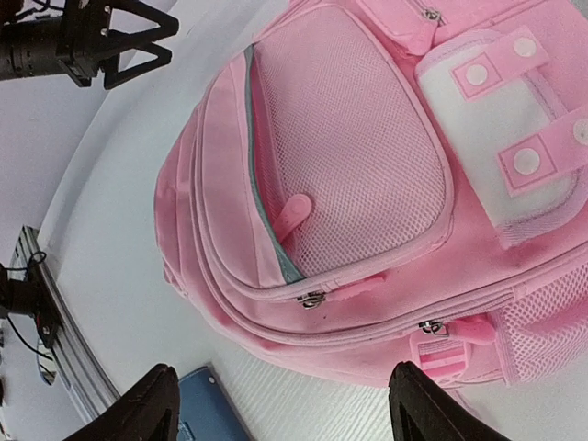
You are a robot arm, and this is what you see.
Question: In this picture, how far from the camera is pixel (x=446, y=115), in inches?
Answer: 5.8 in.

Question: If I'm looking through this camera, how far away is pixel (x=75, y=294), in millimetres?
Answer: 418 mm.

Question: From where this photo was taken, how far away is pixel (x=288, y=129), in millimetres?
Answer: 191 mm.

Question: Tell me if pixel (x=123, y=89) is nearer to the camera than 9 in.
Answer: No.

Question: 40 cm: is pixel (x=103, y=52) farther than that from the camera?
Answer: No.

